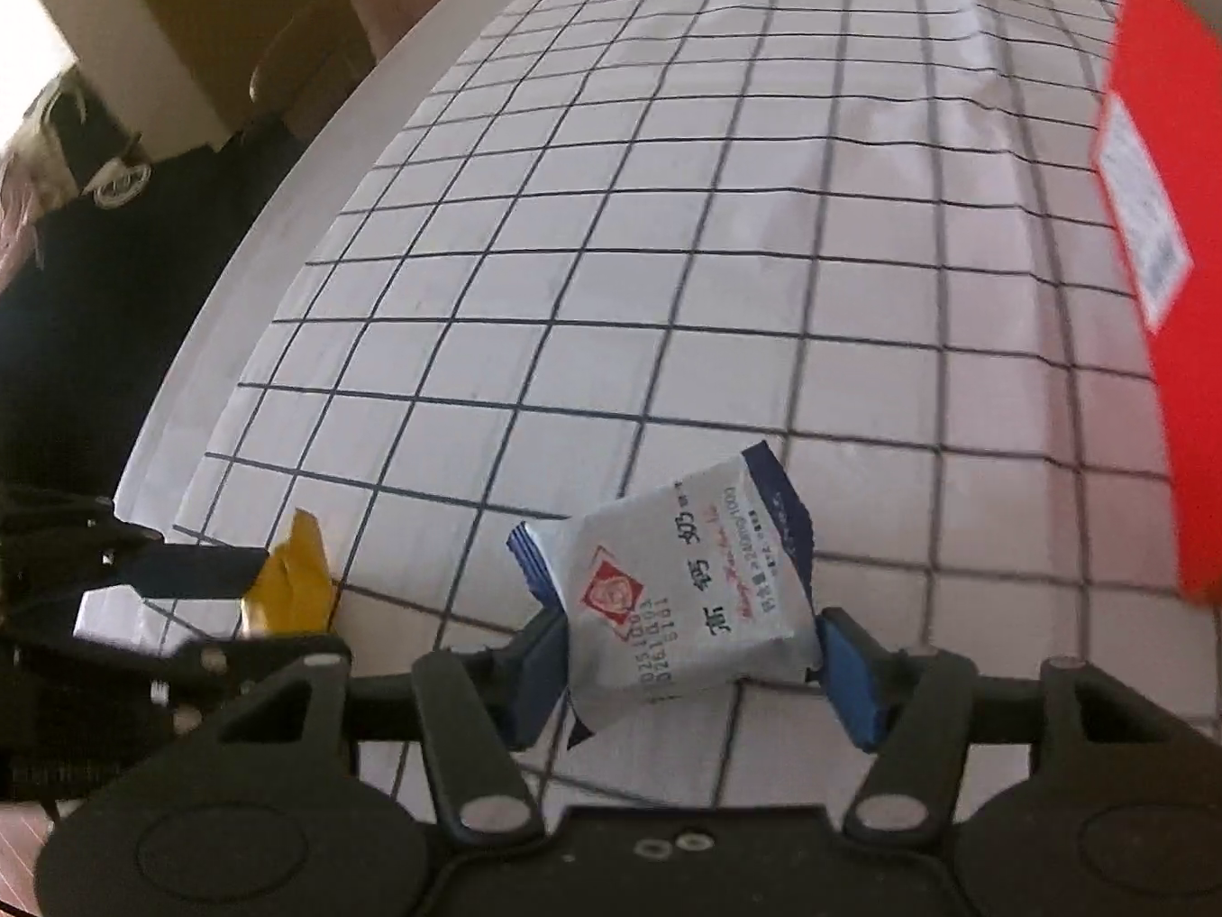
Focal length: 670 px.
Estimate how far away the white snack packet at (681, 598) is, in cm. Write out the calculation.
Physical size ≈ 4.5 cm
Endpoints: (646, 493), (711, 687)
Size in the image = √((711 − 646)² + (687 − 493)²) = 205 px
Distance = focal length × physical size ÷ size in the image = 670 × 4.5 ÷ 205 = 14.7 cm
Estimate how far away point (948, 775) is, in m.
0.061
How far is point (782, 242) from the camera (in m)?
0.244
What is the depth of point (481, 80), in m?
0.361
